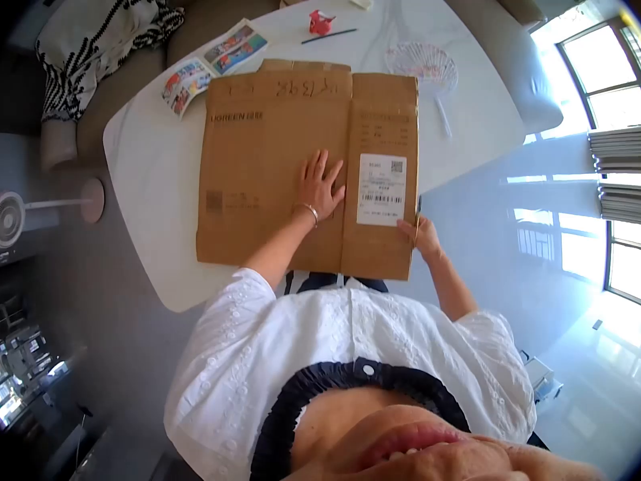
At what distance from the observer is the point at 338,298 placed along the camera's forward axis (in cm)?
30.2

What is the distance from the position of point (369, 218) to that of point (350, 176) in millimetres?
99

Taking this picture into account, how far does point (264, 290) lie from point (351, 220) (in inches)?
11.16

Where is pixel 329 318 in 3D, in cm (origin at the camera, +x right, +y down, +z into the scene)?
(0.9, 8.3, 25.2)

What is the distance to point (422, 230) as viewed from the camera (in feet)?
1.525

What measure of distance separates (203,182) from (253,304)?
0.408 m

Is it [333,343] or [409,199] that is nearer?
[333,343]

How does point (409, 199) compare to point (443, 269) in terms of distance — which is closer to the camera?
point (443, 269)

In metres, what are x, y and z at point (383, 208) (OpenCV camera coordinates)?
(0.134, -0.068, 0.513)

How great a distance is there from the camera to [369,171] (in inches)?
20.03

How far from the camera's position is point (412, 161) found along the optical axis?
48.8 centimetres

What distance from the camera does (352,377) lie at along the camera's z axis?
190mm

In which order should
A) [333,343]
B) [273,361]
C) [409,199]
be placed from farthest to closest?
[409,199]
[333,343]
[273,361]

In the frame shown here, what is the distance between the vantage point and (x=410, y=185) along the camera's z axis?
0.494m

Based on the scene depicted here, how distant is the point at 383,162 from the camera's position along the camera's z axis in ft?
1.631

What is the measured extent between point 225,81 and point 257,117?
15.3cm

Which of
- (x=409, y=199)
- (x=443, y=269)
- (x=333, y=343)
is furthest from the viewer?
(x=409, y=199)

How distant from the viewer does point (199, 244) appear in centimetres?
57.2

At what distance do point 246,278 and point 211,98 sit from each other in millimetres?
492

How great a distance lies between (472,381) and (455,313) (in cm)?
22.8

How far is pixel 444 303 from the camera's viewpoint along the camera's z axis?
1.349 ft

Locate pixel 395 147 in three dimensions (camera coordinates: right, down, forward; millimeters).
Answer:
(163, -203, 490)
